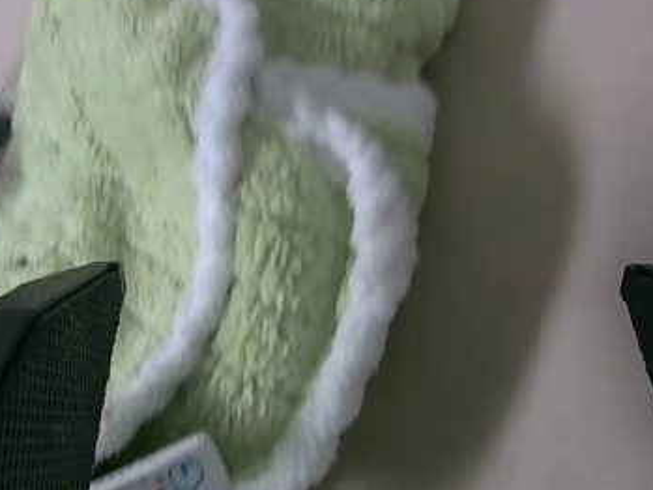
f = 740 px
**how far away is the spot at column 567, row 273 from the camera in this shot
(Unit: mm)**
122 mm

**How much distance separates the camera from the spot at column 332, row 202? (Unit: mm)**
123 mm

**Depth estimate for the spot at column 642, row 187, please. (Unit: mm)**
117 mm

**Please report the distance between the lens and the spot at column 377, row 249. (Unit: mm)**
118 mm

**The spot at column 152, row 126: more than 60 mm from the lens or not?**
yes

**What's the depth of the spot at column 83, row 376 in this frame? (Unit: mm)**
85 mm

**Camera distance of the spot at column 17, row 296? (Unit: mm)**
81 mm

